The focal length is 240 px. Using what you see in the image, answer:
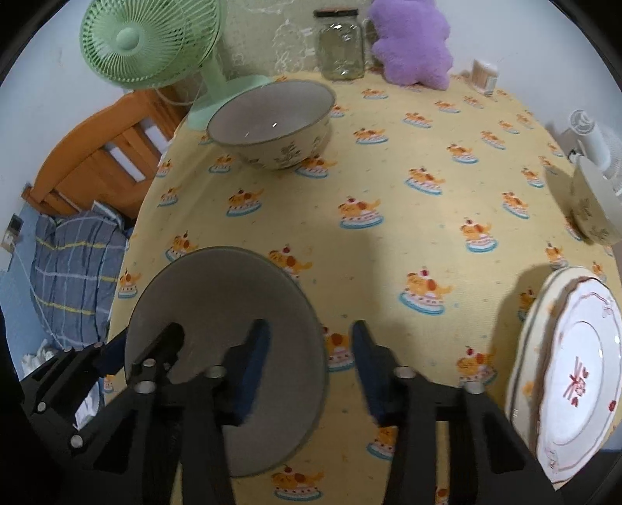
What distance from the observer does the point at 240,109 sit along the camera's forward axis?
21.6 centimetres

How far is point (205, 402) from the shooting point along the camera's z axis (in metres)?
0.062

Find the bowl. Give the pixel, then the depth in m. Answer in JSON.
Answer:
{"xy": [218, 295], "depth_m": 0.143}

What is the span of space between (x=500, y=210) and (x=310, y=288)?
21.1 centimetres

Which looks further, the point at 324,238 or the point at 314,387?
the point at 324,238

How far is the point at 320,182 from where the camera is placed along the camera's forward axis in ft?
0.741

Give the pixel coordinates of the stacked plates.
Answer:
(575, 373)

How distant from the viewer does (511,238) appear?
171 millimetres

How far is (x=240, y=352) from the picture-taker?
0.089 meters

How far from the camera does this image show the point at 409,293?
171 millimetres

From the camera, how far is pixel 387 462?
0.123 metres

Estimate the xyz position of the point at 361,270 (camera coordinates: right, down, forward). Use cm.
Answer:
(4.1, 0.3, 18.5)

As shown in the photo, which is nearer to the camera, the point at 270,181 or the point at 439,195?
the point at 439,195

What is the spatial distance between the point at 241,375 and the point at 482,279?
19.3 cm

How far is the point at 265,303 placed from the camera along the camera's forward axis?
13.4cm

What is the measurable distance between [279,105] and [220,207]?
134mm

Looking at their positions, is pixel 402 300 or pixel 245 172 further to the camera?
pixel 245 172

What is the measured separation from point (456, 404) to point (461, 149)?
283mm

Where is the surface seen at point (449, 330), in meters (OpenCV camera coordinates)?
(0.106, 0.049, 0.154)
